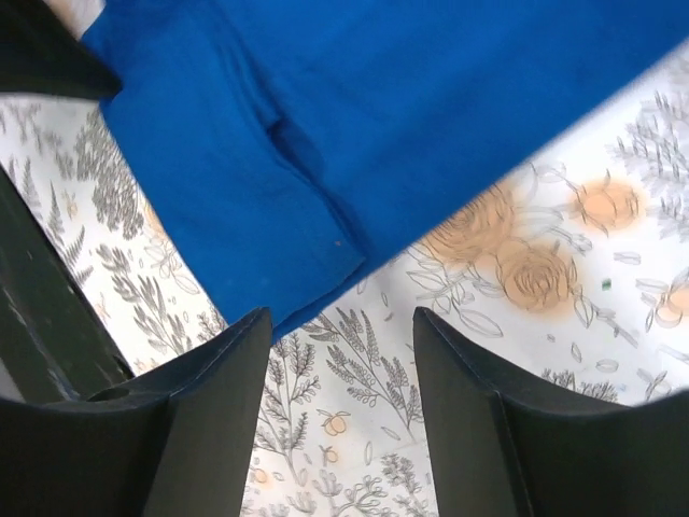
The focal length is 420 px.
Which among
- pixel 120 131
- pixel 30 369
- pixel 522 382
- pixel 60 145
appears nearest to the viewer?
pixel 522 382

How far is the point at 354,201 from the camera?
19.9 cm

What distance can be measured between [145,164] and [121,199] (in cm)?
5.5

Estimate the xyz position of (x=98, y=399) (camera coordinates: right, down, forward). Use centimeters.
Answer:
(-4.2, 2.3, 7.1)

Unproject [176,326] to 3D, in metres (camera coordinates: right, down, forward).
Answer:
(-0.107, 0.040, 0.267)

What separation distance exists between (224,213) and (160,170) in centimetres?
4.7

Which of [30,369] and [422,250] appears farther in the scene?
[30,369]

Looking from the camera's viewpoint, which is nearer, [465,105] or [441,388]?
[441,388]

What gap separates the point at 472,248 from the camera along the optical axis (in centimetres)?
18.7

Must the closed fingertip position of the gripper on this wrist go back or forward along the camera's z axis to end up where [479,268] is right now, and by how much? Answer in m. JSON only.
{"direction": "forward", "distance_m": 0.038}

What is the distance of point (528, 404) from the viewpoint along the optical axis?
0.067 metres

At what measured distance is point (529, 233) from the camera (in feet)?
0.581

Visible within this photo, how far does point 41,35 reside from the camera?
0.215 m

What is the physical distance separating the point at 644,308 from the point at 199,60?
0.760 feet

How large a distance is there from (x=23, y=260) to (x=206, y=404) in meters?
0.329

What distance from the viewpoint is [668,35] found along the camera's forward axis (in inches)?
5.73

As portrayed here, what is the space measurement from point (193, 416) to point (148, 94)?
0.692 feet

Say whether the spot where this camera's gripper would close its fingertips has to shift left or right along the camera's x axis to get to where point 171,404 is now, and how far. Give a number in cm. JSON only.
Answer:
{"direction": "left", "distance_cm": 2.6}

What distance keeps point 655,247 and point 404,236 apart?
98mm

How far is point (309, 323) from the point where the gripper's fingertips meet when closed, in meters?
0.081

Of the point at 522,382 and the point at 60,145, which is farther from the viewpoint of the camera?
the point at 60,145

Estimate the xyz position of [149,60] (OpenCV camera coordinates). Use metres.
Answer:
(-0.107, -0.110, 0.228)

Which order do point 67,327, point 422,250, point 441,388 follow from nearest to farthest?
point 441,388 < point 422,250 < point 67,327

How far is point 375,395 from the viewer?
0.711 feet

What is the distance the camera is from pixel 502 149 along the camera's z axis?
0.565ft

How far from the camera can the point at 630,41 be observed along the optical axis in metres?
0.149

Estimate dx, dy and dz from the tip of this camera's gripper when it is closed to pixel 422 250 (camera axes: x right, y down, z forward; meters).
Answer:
(0.037, -0.025, 0.047)
